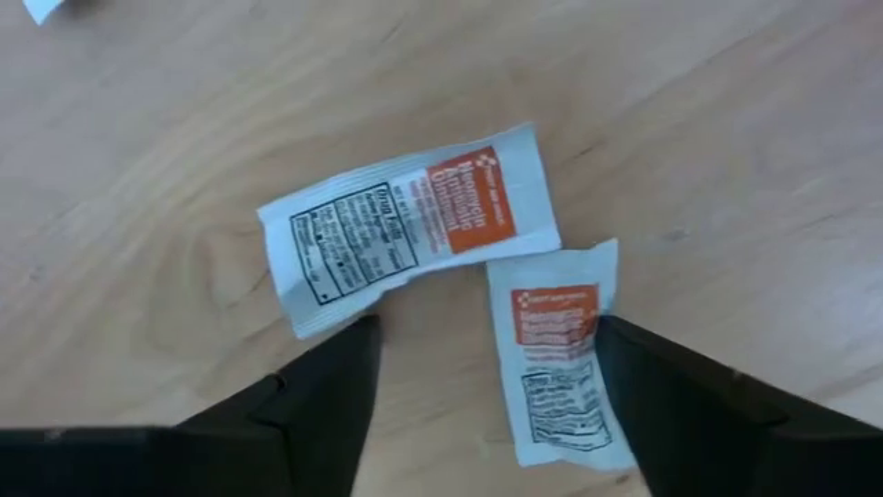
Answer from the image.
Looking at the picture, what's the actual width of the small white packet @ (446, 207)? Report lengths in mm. About 25 millimeters, judging by the image.
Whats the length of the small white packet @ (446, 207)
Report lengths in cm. Somewhere around 6 centimeters.
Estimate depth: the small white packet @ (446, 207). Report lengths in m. About 0.10 meters.
